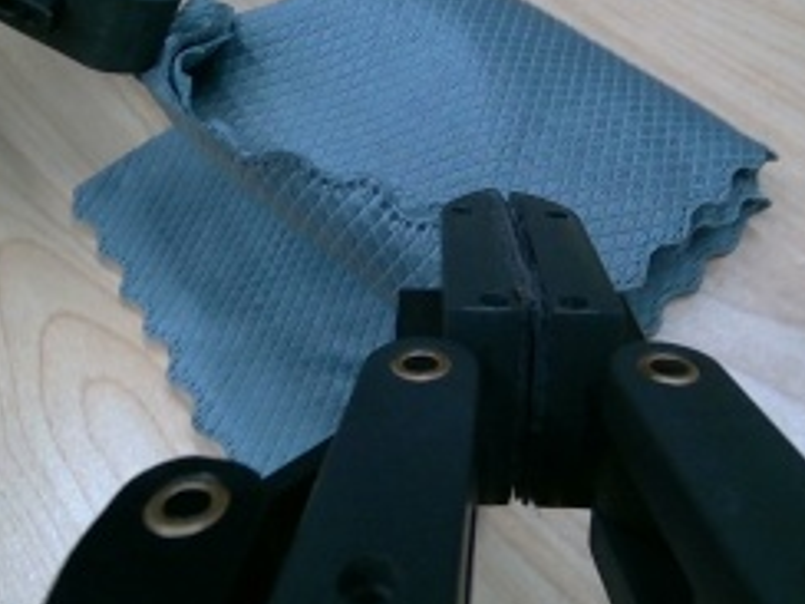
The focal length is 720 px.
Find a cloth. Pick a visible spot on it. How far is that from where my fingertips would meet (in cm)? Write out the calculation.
Where the fingertips would meet: pixel (501, 272), depth ≈ 11.2 cm
Cloth: pixel (364, 100), depth ≈ 15.3 cm
Ahead = object depth − fingertip depth = 15.3 − 11.2 = 4.1 cm
Right of the fingertips ≈ -2.6 cm
Down from the fingertips ≈ -3.4 cm
Total distance = √(ahead² + right² + down²) = √(4.1² + (-2.6)² + (-3.4)²) = 5.9 cm
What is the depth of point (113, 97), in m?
0.207
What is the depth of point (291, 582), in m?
0.047
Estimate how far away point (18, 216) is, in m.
0.185
